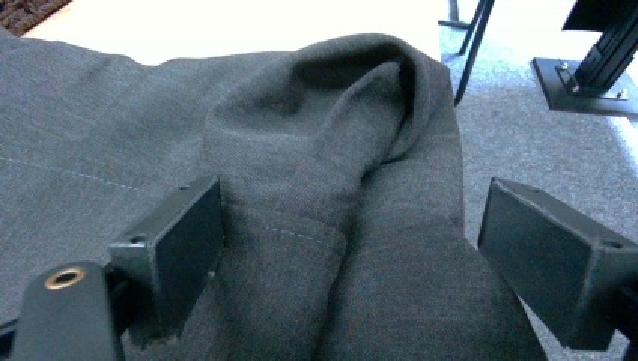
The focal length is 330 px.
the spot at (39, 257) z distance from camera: 3.8 inches
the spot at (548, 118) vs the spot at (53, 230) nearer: the spot at (53, 230)
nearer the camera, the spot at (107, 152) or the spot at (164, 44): the spot at (107, 152)
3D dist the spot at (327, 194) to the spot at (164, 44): 8.8 inches
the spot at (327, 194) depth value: 3.4 inches
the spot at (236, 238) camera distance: 3.4 inches
